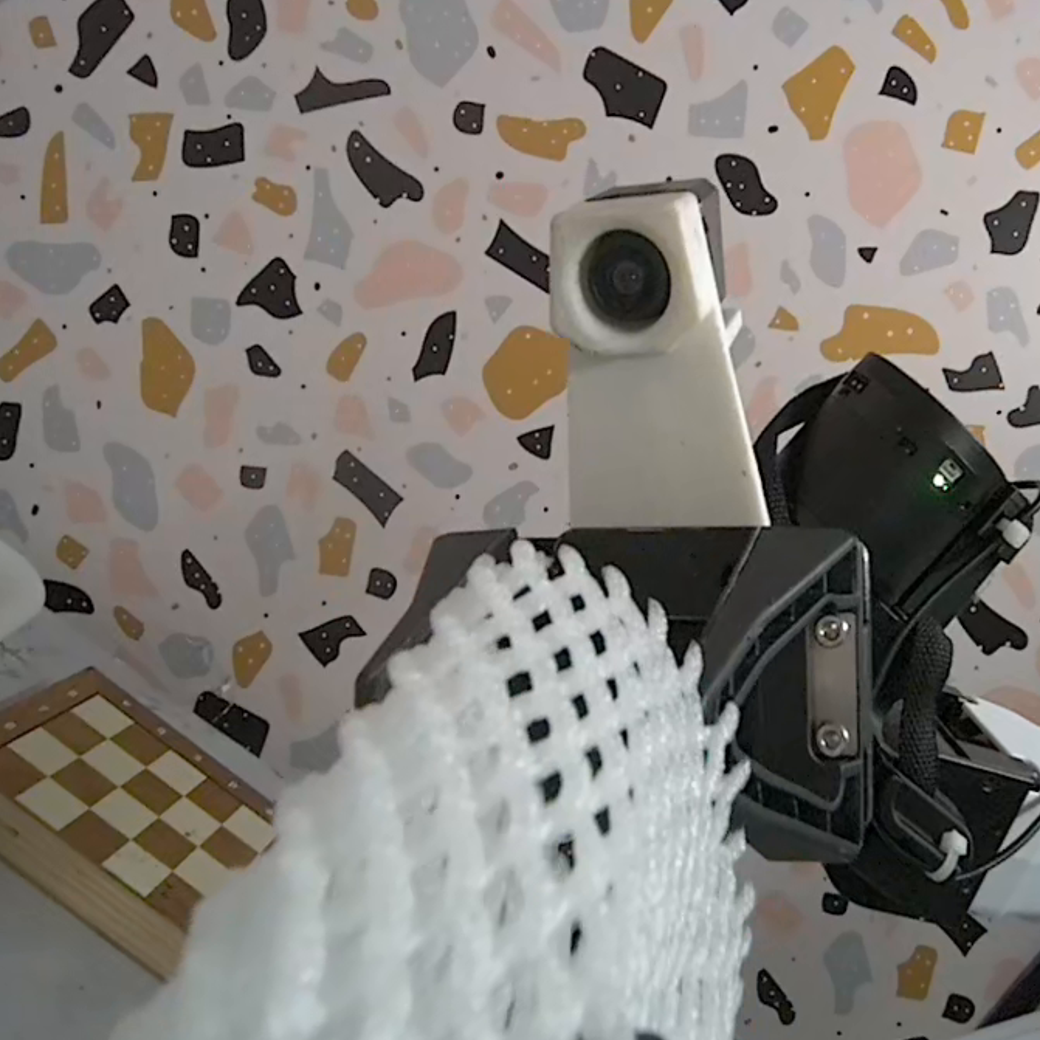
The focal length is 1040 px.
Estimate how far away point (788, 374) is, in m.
0.695
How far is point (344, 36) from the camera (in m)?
0.679
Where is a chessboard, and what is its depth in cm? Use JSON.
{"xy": [79, 788], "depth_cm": 52.1}
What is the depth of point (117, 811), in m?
0.522
